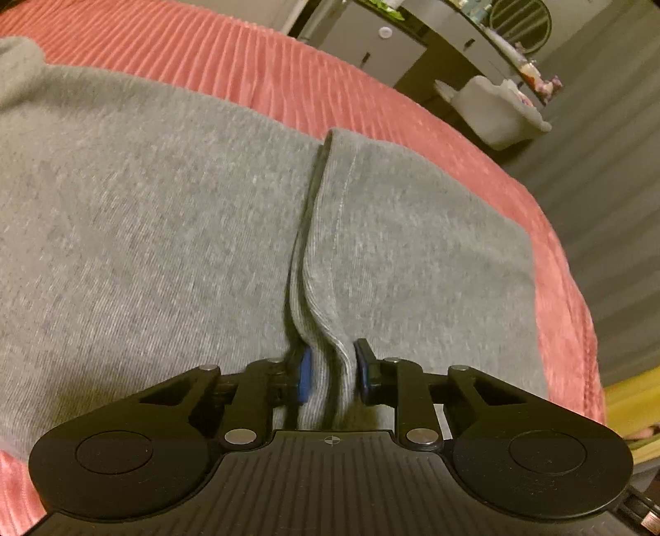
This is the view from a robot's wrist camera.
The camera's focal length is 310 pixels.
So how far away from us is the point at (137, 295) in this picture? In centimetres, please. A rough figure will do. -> 11
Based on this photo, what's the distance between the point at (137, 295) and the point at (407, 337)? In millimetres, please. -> 134
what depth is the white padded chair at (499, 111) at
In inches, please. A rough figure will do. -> 44
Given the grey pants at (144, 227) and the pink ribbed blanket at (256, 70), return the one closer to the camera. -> grey pants
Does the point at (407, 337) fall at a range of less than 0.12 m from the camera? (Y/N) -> N
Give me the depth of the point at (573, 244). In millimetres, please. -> 1086
